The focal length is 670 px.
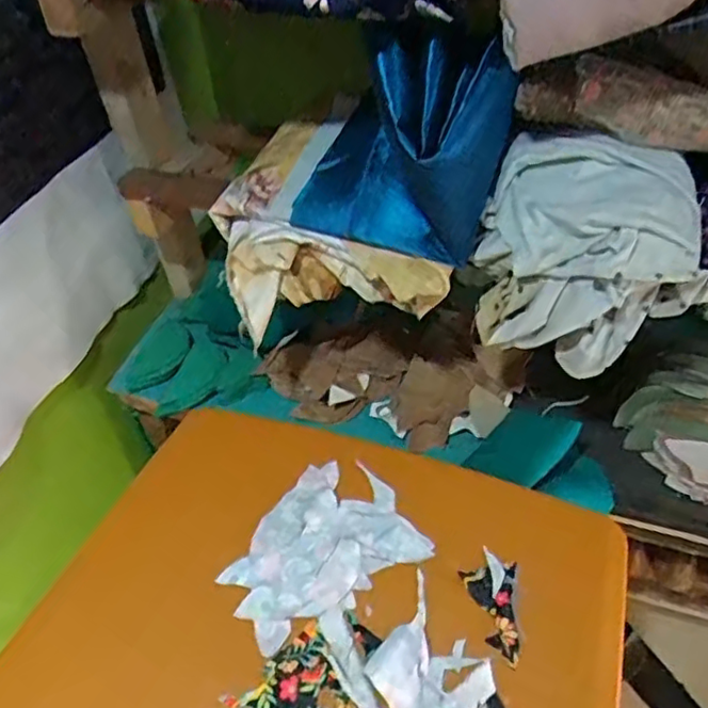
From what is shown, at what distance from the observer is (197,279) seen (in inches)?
39.26

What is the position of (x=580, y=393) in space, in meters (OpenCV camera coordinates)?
(0.266, 0.047, 0.781)

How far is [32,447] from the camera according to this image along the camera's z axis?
91.3cm

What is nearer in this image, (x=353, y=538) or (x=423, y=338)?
(x=353, y=538)

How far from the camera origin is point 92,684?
33.26 inches

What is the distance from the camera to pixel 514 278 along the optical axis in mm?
613

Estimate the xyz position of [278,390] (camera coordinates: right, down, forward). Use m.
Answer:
(-0.099, 0.048, 0.874)

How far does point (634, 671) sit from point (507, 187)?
935mm

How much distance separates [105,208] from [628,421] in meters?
0.73

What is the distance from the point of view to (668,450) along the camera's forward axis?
2.407 feet

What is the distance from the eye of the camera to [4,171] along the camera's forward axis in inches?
29.36

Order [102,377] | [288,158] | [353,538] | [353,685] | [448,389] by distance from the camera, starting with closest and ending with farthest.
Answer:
1. [353,685]
2. [353,538]
3. [288,158]
4. [448,389]
5. [102,377]

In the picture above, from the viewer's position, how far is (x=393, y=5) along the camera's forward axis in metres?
0.53

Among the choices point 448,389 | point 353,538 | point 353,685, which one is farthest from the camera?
point 448,389

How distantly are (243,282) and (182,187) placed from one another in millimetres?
236

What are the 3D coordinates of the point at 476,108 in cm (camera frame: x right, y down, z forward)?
(10.5, -21.2, 57.4)

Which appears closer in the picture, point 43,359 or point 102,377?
point 43,359

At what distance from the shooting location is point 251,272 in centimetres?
67.9

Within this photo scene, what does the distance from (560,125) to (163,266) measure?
0.63 m

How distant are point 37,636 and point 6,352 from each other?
355 millimetres

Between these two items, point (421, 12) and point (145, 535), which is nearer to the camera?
point (421, 12)

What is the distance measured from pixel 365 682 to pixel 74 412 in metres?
0.62

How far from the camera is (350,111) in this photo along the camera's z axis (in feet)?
2.30
